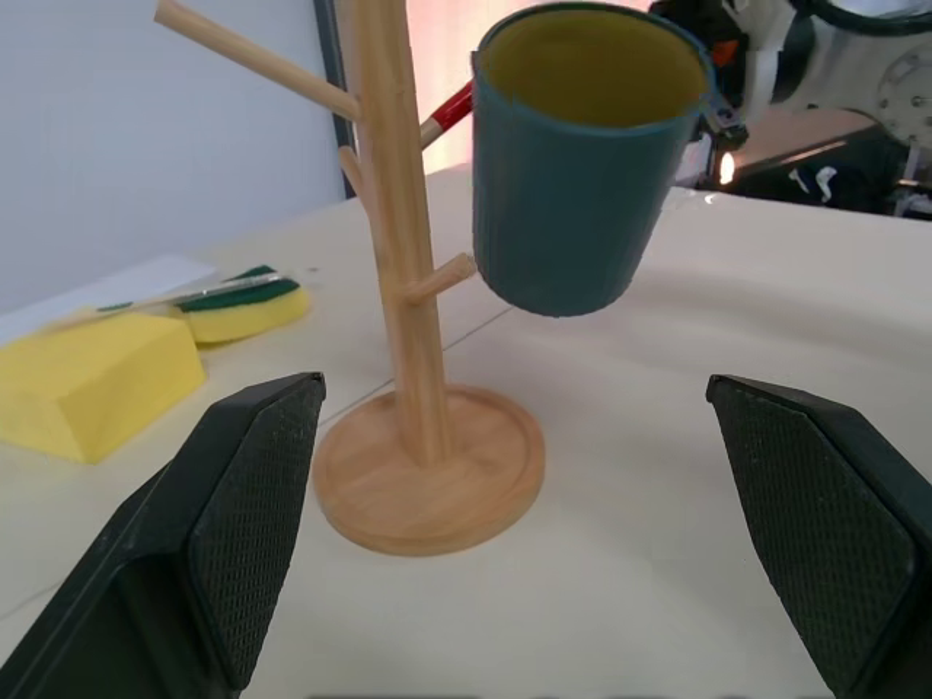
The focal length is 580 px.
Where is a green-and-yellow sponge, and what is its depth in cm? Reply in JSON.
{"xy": [241, 313], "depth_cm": 45.7}
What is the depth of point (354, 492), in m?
0.297
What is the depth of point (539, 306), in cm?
25.0
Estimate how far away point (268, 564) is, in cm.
7.6
